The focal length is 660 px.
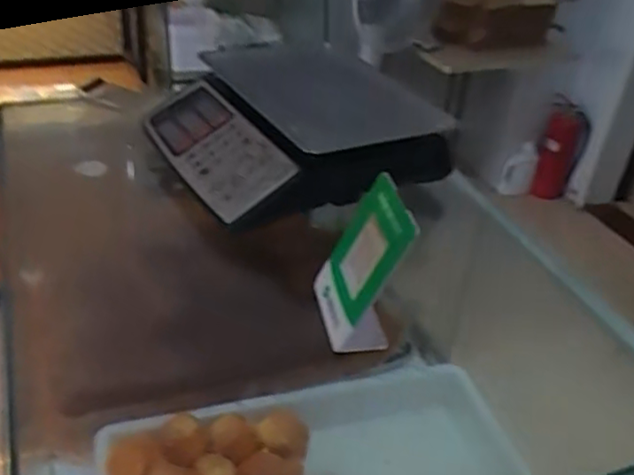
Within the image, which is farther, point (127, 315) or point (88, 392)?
point (127, 315)

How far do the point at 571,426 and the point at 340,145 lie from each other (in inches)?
35.61

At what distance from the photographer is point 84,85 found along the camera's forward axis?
207.3 centimetres

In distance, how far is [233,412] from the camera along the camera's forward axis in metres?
0.886

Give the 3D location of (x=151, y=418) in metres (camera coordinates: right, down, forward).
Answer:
(-0.225, 0.247, 0.905)

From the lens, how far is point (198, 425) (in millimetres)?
886

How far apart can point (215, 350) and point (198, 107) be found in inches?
21.49

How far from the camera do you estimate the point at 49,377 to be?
99.1cm

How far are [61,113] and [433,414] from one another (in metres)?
1.329

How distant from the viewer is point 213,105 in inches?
37.45

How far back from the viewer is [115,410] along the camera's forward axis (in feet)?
3.077

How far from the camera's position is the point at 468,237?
103.4 centimetres

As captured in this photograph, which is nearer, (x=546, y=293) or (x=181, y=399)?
(x=181, y=399)

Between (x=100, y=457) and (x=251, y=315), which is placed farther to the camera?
(x=251, y=315)

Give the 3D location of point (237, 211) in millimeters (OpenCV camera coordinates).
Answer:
(-97, -32, 810)

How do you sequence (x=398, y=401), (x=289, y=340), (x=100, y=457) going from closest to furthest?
(x=100, y=457), (x=398, y=401), (x=289, y=340)

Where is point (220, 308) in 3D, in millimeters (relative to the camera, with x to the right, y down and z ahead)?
(-179, 132, 1229)

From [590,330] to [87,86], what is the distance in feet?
5.319

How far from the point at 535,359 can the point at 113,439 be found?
776 mm

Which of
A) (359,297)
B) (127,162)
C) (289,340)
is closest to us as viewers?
(359,297)

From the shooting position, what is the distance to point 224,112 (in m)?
0.935

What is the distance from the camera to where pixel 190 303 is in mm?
1268

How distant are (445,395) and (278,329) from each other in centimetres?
31.9
